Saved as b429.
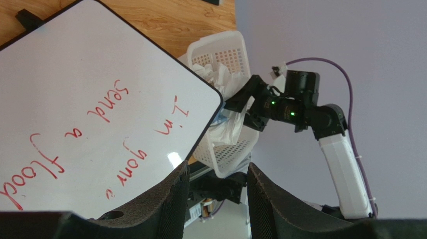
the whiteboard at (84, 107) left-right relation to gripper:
left
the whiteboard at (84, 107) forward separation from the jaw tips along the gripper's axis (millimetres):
175
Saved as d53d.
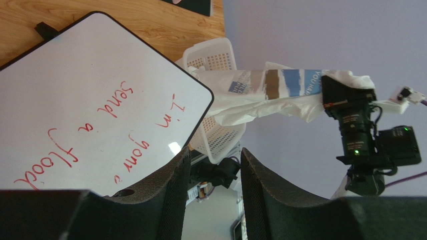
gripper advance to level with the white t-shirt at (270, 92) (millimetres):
306
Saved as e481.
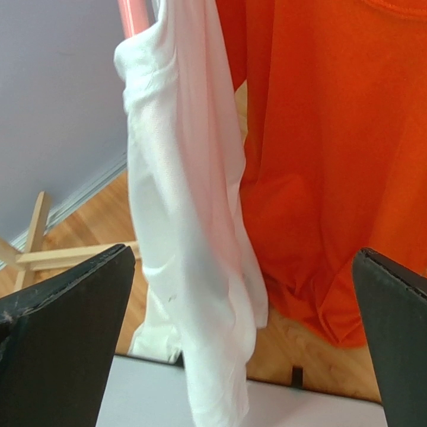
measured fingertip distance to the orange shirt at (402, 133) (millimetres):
190
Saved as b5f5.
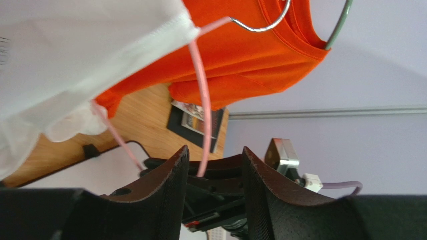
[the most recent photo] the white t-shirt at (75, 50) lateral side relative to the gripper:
left
